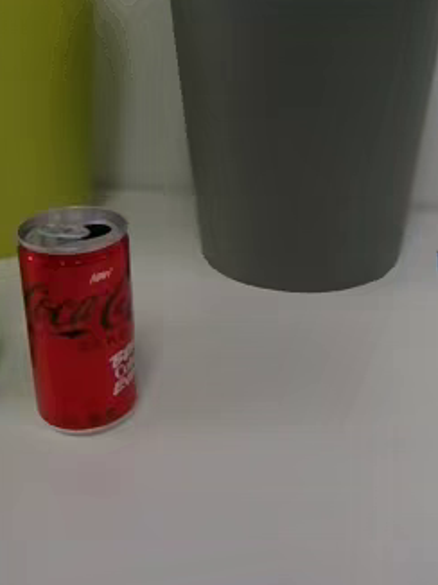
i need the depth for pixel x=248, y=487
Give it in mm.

337 mm from the camera.

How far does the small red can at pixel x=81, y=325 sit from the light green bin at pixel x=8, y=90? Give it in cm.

About 22.9 cm.

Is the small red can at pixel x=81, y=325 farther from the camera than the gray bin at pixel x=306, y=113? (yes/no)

No.

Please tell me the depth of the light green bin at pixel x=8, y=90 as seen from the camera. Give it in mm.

Roughly 482 mm.

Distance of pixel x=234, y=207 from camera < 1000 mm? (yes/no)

Yes.

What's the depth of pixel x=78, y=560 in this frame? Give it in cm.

Roughly 30.3 cm.

